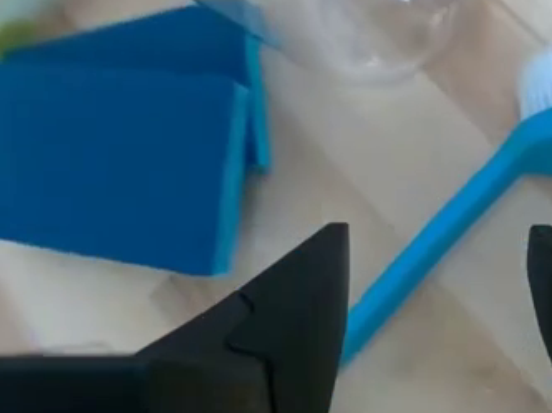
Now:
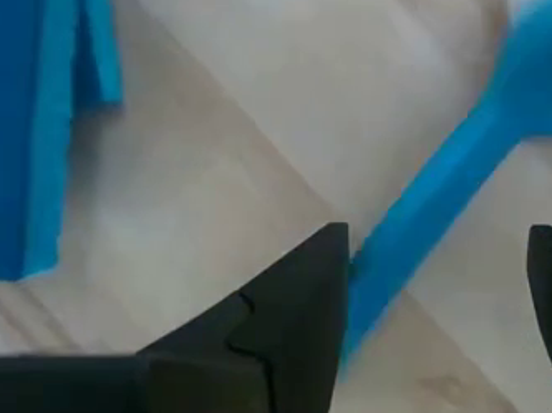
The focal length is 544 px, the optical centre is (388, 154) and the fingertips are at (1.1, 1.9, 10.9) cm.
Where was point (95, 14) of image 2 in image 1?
[256, 115]
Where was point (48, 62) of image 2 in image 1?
[232, 143]
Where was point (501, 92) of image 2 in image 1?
[510, 147]
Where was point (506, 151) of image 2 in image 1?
[511, 182]
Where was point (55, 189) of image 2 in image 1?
[232, 221]
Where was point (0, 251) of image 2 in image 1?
[196, 256]
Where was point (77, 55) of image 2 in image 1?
[246, 140]
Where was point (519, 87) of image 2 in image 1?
[522, 144]
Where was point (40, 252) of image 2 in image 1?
[221, 260]
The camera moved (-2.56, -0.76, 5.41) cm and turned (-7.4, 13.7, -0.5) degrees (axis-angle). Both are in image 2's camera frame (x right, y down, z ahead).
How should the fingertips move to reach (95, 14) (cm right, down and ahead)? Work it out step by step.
Same point in image 1: (256, 115)
Lens distortion: small
Corrected for the turn = (256, 115) rotated by (7.4, -13.7, 0.5) degrees = (103, 34)
Parallax in y = 34 − 14 = 20 px
Pixels from centre = 34 − 154 = -120 px
Depth = (focal length × move down − pixels from centre × move ahead) ÷ parallax = (544 × (-0.76) − (-120) × 5.41) ÷ 20 = (-413.44 − (-649.2)) ÷ 20 = 235.76 ÷ 20 = 11.8 cm
Right of the camera = (x − centre x) × depth ÷ focal length = (95 − 388) × 11.8 ÷ 544 = -6.4 cm
Down from the camera = (y − centre y) × depth ÷ focal length = (14 − 154) × 11.8 ÷ 544 = -3.0 cm
Offset = (right, down, depth) − fingertips = (-6.4, -3.0, 11.8) − (1.1, 1.9, 10.9) = (-7.5, -4.9, 0.9) cm
Between the fingers? no
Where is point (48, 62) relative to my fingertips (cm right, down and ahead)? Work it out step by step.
Same point in image 1: (232, 143)
Lens distortion: small, but the point shifts too little to triangulate reliably
Depth ≈ 10.3 cm
Right of the camera = (x − centre x) × depth ÷ focal length = (48 − 388) × 10.3 ÷ 544 = -6.4 cm
Down from the camera = (y − centre y) × depth ÷ focal length = (62 − 154) × 10.3 ÷ 544 = -1.7 cm
Offset = (right, down, depth) − fingertips = (-6.4, -1.7, 10.3) − (1.1, 1.9, 10.9) = (-7.5, -3.6, -0.6) cm
Between the fingers? no
